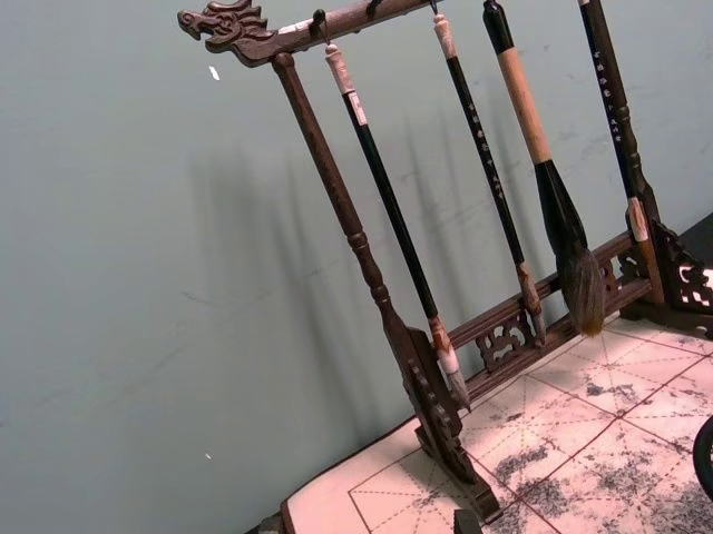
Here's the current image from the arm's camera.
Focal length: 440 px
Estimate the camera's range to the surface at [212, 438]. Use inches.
It's about 14.8 inches away.

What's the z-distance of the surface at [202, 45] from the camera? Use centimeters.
Somewhere near 33.2 centimeters.

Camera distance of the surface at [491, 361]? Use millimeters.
Maybe 314 millimeters.

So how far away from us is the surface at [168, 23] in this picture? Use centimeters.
Close to 32.3 centimeters.

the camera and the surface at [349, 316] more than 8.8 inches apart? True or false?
True

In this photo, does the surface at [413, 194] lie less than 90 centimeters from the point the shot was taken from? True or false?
True

